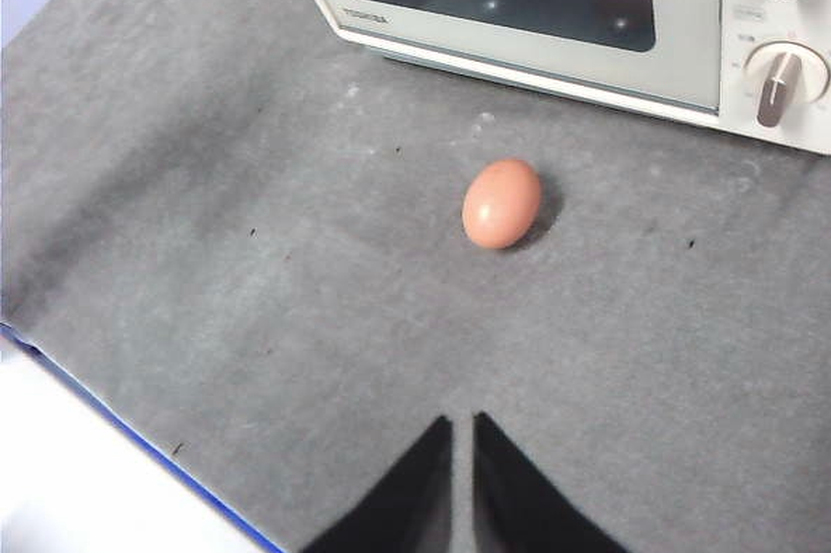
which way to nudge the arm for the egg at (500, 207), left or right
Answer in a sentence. In this image, the egg at (500, 207) sits on the gripper's right.
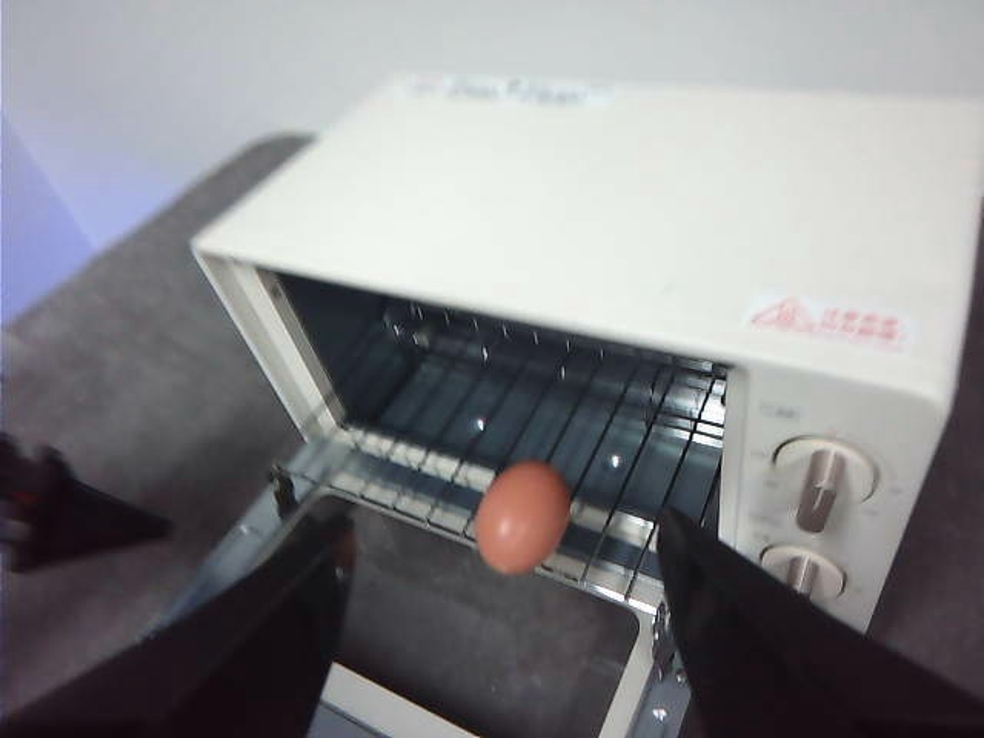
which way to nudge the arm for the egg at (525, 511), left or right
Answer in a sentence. In this image, the egg at (525, 511) sits on the gripper's right.
